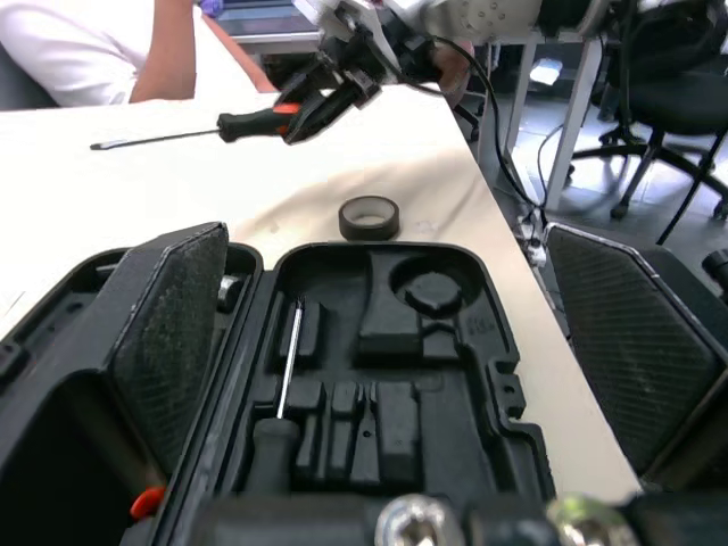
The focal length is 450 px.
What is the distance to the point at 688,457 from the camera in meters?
0.062

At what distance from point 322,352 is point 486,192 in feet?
0.786

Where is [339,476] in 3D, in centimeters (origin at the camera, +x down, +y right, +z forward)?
(8.8, -1.1, 19.3)

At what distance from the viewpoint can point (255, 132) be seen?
0.343 meters

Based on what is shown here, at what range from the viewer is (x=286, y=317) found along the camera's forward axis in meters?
0.267

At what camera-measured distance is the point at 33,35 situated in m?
0.774

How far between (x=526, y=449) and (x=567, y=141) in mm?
1502

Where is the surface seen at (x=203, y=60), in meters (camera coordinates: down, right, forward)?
(-0.402, -0.308, 0.847)

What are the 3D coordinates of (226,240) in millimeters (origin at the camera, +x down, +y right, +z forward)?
(-7, -31, 101)

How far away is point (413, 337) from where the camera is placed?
9.71 inches

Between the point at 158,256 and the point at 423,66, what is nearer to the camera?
the point at 158,256

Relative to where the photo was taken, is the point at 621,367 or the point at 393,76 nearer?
the point at 621,367

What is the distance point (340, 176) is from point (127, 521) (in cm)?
41.2

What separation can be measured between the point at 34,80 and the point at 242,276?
825 mm

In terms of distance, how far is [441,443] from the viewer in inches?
8.27

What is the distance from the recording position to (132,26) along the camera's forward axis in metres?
0.819

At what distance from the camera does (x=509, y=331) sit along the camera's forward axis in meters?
0.232

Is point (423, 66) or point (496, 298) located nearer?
point (496, 298)

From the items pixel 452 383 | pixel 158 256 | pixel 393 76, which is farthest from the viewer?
pixel 393 76

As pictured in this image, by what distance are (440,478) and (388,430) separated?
3.1cm

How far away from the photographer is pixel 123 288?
65mm

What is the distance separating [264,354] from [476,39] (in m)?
0.288

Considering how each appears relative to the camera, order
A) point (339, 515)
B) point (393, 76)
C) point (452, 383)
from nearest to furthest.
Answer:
point (339, 515) → point (452, 383) → point (393, 76)
